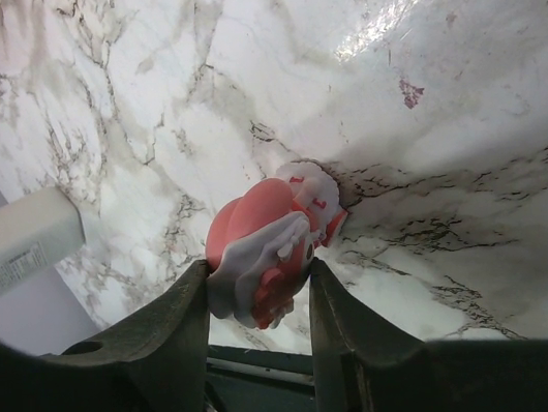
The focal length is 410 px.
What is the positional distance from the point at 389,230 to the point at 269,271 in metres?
0.05

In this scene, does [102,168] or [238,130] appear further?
[102,168]

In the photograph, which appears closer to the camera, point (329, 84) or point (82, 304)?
point (329, 84)

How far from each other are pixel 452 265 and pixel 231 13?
0.394 feet

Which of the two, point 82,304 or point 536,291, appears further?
point 82,304

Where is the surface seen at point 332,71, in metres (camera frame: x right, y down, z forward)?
(0.019, -0.044, 0.134)

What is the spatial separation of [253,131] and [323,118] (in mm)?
38

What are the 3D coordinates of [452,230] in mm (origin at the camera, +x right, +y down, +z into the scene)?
(59, 8, 132)

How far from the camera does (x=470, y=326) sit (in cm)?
14.6

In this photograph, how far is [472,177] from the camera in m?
0.12

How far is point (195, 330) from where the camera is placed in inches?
4.24

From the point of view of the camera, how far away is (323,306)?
10.1 cm

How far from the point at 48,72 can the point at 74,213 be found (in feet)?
0.52

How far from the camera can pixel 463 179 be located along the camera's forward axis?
0.397 feet

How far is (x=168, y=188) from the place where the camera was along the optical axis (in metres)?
0.25

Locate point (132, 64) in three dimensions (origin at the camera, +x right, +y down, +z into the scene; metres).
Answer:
(-0.073, -0.073, 0.211)

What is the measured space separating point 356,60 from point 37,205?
1.226ft

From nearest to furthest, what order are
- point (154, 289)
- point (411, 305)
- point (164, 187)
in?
point (411, 305) < point (164, 187) < point (154, 289)

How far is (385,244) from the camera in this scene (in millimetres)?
155

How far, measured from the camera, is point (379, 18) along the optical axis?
11.5 cm

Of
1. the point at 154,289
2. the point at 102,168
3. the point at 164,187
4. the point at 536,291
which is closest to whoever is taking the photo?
the point at 536,291

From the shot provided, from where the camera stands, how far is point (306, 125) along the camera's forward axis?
0.15 metres

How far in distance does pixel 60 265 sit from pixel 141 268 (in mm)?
334
